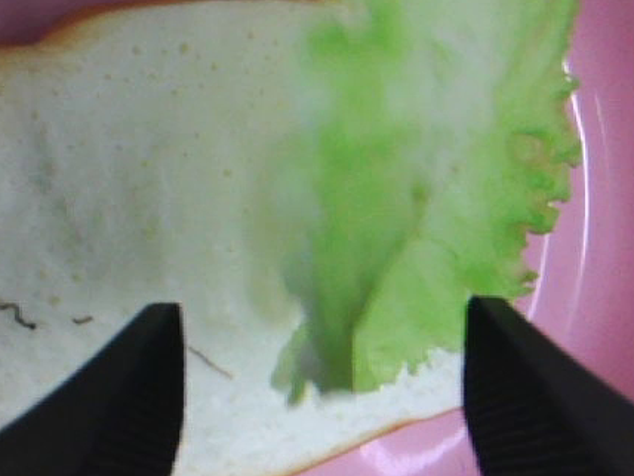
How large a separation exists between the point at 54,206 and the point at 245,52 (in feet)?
0.156

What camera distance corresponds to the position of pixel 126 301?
0.146 meters

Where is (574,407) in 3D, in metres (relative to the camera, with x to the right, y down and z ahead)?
(0.029, 0.019, 0.087)

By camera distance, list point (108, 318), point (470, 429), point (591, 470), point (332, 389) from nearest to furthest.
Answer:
1. point (591, 470)
2. point (470, 429)
3. point (108, 318)
4. point (332, 389)

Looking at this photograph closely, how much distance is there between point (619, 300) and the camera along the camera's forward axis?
207 mm

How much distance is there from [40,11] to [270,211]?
61mm

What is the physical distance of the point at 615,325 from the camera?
0.207 meters

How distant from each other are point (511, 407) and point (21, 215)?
0.297 feet

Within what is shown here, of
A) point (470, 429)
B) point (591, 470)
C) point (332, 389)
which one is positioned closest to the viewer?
point (591, 470)

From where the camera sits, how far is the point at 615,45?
188 millimetres

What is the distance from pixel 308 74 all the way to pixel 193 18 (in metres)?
0.026

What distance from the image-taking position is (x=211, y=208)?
0.149 m

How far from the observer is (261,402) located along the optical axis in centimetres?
16.0

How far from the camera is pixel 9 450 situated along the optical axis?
0.079m

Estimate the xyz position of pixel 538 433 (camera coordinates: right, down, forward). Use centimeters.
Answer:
(2.7, 2.3, 9.1)

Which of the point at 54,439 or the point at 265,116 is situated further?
the point at 265,116

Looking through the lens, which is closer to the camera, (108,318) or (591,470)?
(591,470)

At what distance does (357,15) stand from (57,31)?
6.1cm

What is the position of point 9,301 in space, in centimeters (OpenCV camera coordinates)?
(-5.6, 1.1, 13.6)

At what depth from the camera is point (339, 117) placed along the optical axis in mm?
153

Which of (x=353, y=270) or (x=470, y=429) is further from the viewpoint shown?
(x=353, y=270)

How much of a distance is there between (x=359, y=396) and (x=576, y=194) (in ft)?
0.286

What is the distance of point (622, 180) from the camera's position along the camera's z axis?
0.664ft
